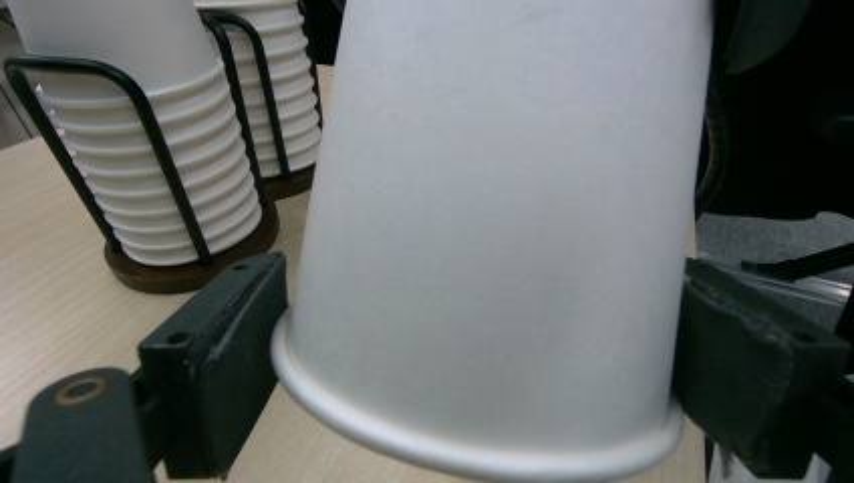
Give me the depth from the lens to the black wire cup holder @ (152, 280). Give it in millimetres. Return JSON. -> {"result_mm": 249}
